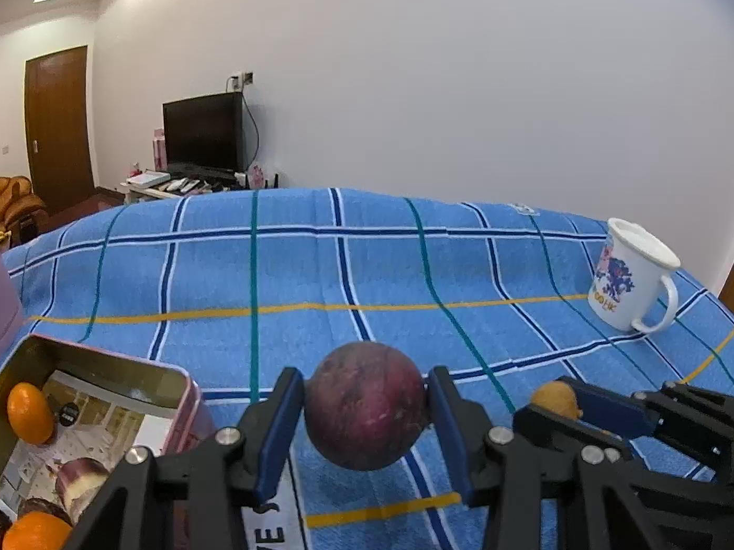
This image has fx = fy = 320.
the round dark purple fruit at [366, 412] aperture needed	4.4 cm
range to the white printed mug	23.0 cm
